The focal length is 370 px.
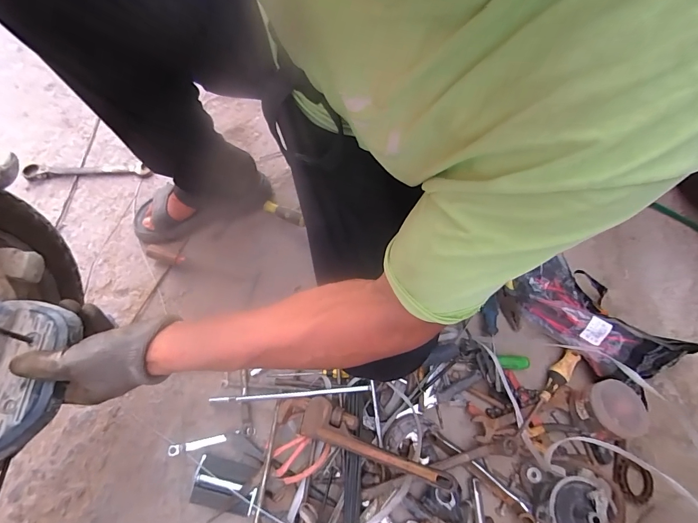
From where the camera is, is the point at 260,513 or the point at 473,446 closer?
the point at 260,513

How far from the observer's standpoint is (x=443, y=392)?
65.2cm

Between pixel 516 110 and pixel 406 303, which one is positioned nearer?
pixel 516 110

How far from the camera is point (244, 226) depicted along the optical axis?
2.534ft

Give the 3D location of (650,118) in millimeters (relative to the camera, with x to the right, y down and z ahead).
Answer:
(130, -62, 161)

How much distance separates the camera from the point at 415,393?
0.639m

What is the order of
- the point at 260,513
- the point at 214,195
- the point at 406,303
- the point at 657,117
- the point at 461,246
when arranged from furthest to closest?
the point at 214,195, the point at 260,513, the point at 406,303, the point at 461,246, the point at 657,117

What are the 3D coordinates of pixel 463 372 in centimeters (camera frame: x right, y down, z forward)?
(20.6, 20.0, 67.7)

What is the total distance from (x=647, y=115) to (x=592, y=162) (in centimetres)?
2.6

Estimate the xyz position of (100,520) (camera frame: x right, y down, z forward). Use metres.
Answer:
(-0.395, 0.411, 0.582)

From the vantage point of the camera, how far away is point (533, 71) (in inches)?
6.75

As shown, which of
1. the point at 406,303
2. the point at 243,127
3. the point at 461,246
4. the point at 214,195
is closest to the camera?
the point at 461,246

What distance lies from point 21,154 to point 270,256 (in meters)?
0.670

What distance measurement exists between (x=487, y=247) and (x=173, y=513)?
65.6 cm

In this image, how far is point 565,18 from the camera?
0.515 feet

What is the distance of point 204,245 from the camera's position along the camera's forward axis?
746 millimetres

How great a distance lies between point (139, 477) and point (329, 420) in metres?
0.335

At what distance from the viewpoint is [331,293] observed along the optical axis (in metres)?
0.372

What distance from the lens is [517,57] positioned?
0.174 m

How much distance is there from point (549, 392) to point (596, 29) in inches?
24.70

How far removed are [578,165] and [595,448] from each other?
652mm

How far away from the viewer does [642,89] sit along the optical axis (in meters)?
0.157
